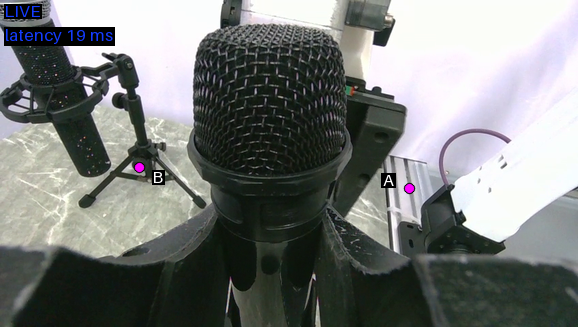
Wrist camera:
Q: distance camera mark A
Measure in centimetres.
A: 57 centimetres
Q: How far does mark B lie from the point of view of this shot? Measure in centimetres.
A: 43 centimetres
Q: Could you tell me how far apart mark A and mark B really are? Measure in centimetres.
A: 48 centimetres
